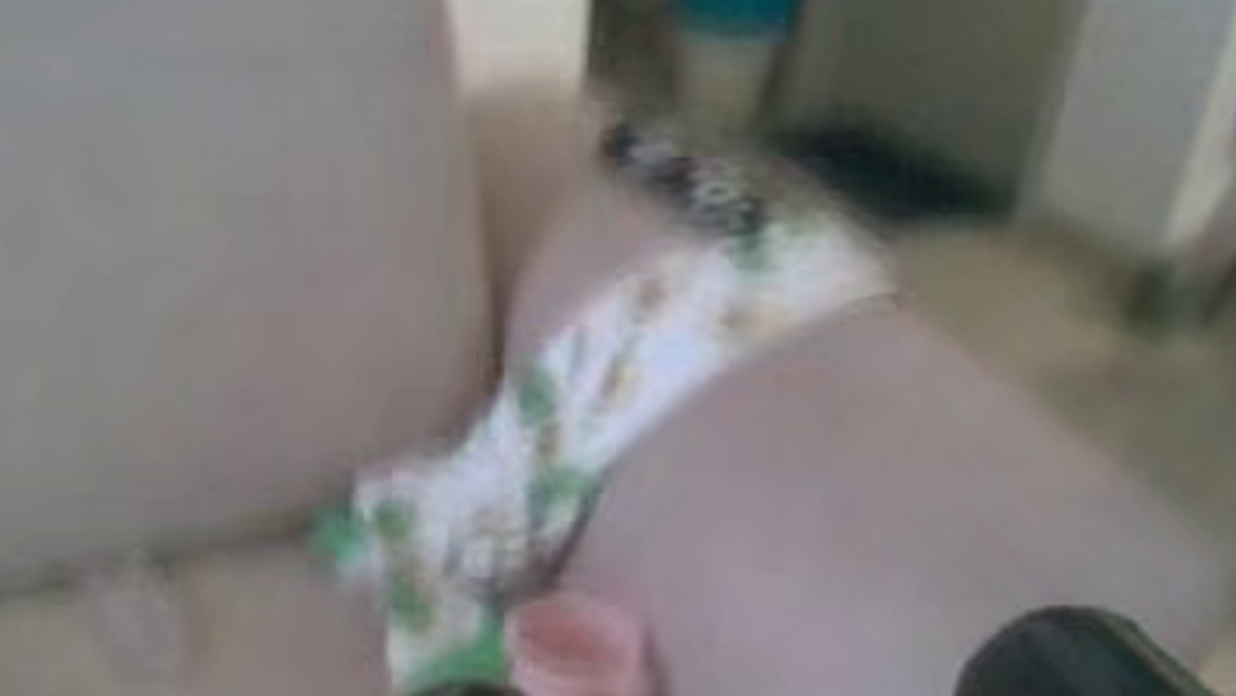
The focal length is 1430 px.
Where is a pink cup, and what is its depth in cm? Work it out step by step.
Pixel: (572, 645)
Endpoints: (509, 664), (646, 664)
Apparent size = 646 − 509 = 137 px
Actual size ≈ 7.4 cm
Depth = focal length × actual size / apparent size = 1430 × 7.4 / 137 = 77.2 cm
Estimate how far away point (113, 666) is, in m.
0.789
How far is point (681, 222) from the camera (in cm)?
91.6
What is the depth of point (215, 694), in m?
0.775
